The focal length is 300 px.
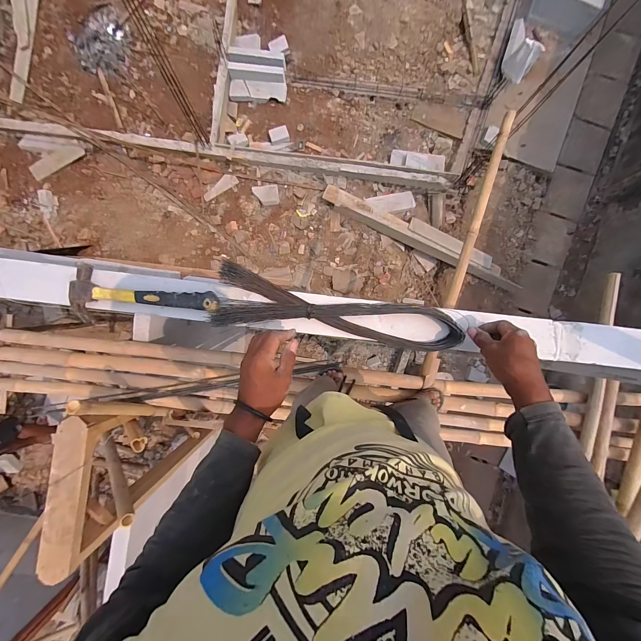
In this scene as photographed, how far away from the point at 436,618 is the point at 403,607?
18 mm

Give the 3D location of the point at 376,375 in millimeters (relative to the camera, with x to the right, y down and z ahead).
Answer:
(245, 240, 1299)

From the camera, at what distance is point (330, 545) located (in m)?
0.195

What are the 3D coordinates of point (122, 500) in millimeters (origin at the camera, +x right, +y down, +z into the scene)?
(-927, 845, 1397)

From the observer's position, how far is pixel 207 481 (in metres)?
0.352

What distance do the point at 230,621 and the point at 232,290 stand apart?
462mm

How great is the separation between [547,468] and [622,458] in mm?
1503

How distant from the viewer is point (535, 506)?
1.124 feet

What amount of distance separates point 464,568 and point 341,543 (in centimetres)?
8.9

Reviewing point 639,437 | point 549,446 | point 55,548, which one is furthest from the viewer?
point 639,437

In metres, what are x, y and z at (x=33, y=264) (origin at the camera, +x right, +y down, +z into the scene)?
(-0.821, -0.161, 0.853)

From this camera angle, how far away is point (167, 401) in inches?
53.50

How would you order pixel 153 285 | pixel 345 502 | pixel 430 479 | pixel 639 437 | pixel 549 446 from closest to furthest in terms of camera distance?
pixel 345 502 → pixel 430 479 → pixel 549 446 → pixel 153 285 → pixel 639 437

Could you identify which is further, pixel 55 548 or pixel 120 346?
pixel 120 346

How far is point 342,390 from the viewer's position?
1.294 meters

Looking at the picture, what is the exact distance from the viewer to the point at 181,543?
0.318 meters

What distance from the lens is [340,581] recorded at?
0.172 m

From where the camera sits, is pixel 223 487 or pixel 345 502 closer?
pixel 345 502

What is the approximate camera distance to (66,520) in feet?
3.391

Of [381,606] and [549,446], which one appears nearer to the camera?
[381,606]

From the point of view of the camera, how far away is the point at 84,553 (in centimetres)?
111.7

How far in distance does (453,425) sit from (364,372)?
0.452 meters

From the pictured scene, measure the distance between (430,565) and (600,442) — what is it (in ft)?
5.088
